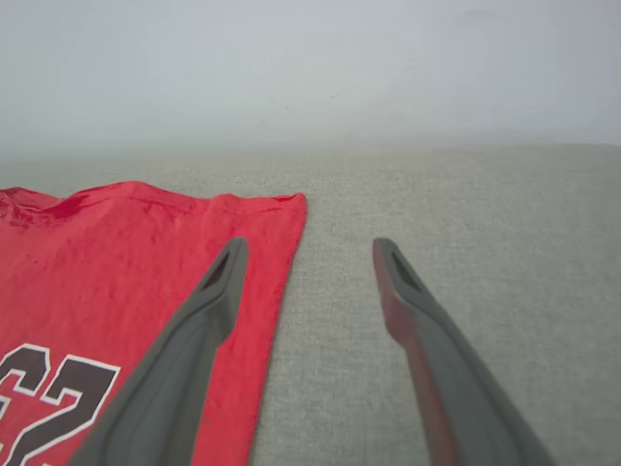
Q1. 0.1 meters — is pixel column 301, row 279 closer than that to the camera?
A: Yes
B: No
A1. B

Q2. How far does the camera sit from pixel column 283, row 35?
A: 0.373 meters
B: 0.234 meters
A2. A

Q3. What depth does the camera see pixel column 570, row 221 at?
A: 0.476 meters
B: 0.238 meters
A3. B

Q4. distance camera pixel column 82, row 105
A: 0.473 meters
B: 0.680 meters
A4. A

